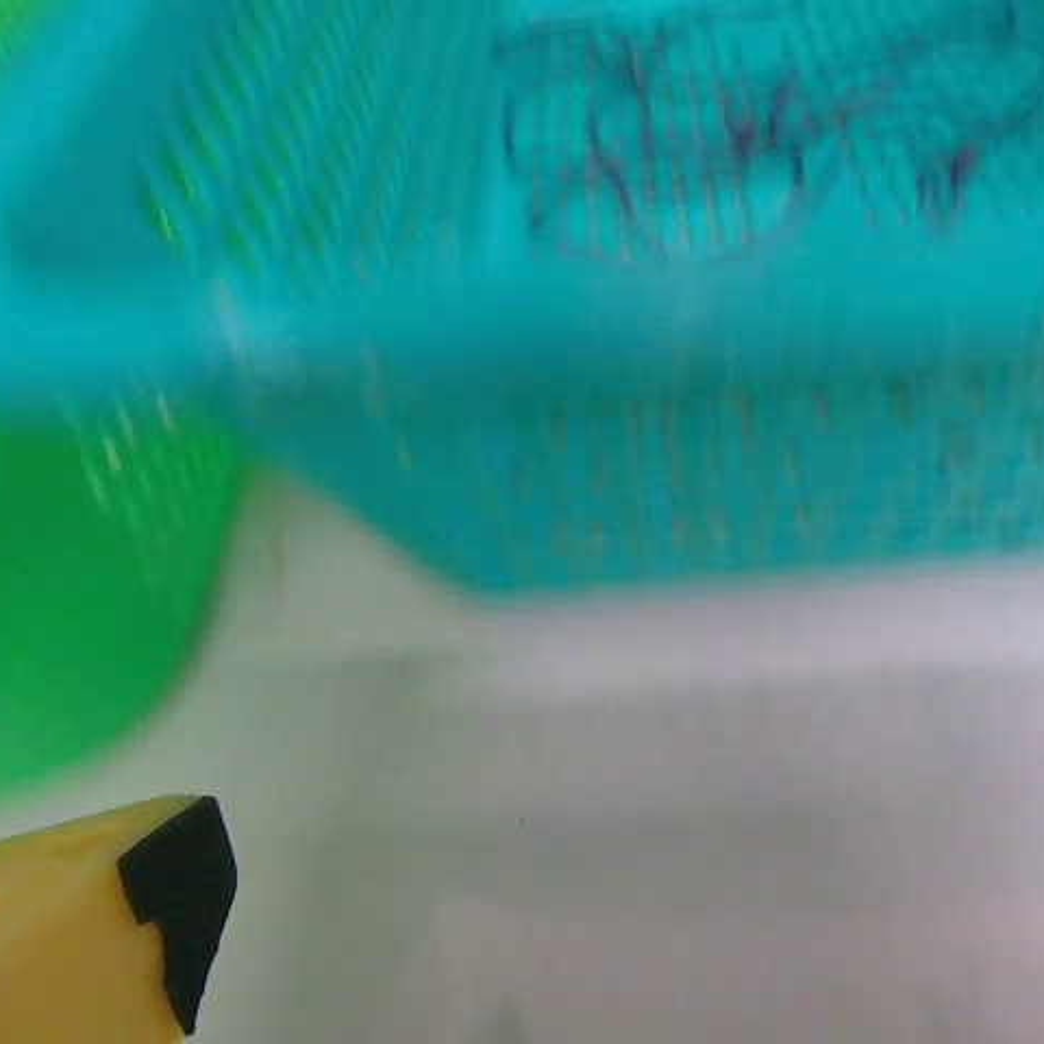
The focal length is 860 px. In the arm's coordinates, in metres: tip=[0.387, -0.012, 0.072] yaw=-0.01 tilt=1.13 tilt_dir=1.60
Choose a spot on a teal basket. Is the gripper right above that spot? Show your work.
Teal basket: at (634, 292)
Going straight down, the gripper lands at: (685, 960)
Gap right in the image ≈ 0.004 m
Gap up in the image ≈ 0.030 m
Image right, in the arm's axes = (cos(yaw), sin(yaw)) = (cos(-0.01), sin(-0.01)) = (1.000, -0.010)
Image up, in the arm's axes = (-sin(yaw), cos(yaw)) = (0.010, 1.000)
Move = gap right × image right + gap up × image up = 0.004 × (1.000, -0.010) + 0.030 × (0.010, 1.000) = (0.004, 0.030) m
Goal = tip + move = (0.387, -0.012) + (0.004, 0.030) = (0.391, 0.018) m
Length of the move = √(0.004² + 0.030²) = 0.030 m
Lined up (within 0.02 m)? 0.030 ≥ 0.02, so no
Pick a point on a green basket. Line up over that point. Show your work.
Green basket: at (83, 527)
Going straight down, the gripper lands at: (685, 960)
Gap right in the image ≈ -0.089 m
Gap up in the image ≈ 0.051 m
Image right, in the arm's axes = (cos(yaw), sin(yaw)) = (cos(-0.01), sin(-0.01)) = (1.000, -0.010)
Image up, in the arm's axes = (-sin(yaw), cos(yaw)) = (0.010, 1.000)
Move = gap right × image right + gap up × image up = -0.089 × (1.000, -0.010) + 0.051 × (0.010, 1.000) = (-0.088, 0.052) m
Goal = tip + move = (0.387, -0.012) + (-0.088, 0.052) = (0.299, 0.040) m
Length of the move = √((-0.088)² + 0.052²) = 0.102 m
Lined up already (within 0.02 m)? 0.102 ≥ 0.02, so no
